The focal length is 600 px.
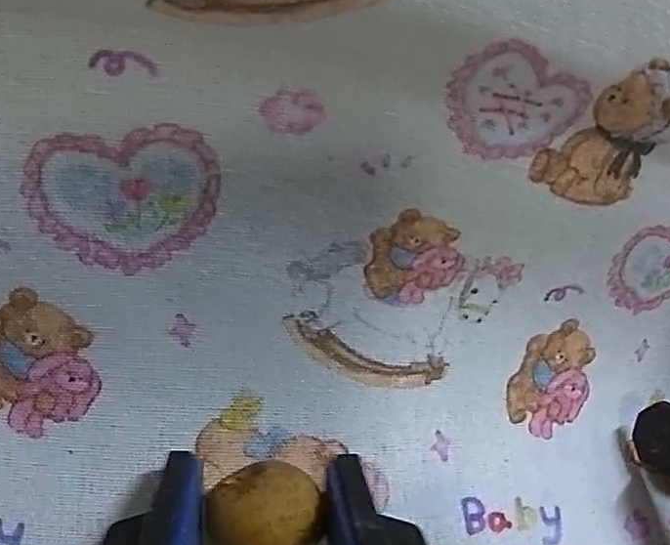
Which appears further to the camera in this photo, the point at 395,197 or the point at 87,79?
the point at 395,197

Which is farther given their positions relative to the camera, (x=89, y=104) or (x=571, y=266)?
(x=571, y=266)

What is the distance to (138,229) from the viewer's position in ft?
0.359

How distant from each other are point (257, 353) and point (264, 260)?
23 millimetres

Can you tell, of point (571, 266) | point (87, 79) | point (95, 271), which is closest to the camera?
point (87, 79)

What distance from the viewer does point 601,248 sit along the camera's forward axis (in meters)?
0.136

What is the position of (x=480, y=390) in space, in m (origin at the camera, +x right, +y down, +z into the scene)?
(0.038, 0.030, 0.151)

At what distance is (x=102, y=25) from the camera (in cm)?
8.1

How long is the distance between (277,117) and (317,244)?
30 mm

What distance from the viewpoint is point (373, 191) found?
4.52 inches

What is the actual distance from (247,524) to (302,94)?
7.8 cm

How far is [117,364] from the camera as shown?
12.2 centimetres

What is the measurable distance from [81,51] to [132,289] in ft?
0.166

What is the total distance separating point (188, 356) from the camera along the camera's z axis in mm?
127

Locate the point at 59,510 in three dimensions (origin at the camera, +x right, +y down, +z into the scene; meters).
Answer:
(-0.058, 0.051, 0.111)

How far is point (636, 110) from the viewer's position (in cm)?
10.8

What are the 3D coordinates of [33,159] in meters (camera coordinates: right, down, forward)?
(-0.052, -0.021, 0.095)

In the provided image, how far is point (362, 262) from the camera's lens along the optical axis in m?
0.126

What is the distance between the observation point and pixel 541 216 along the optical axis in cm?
12.5

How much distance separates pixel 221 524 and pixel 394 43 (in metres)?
0.092

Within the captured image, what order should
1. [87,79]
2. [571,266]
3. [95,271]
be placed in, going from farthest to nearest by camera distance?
1. [571,266]
2. [95,271]
3. [87,79]

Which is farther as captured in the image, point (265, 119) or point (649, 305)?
point (649, 305)
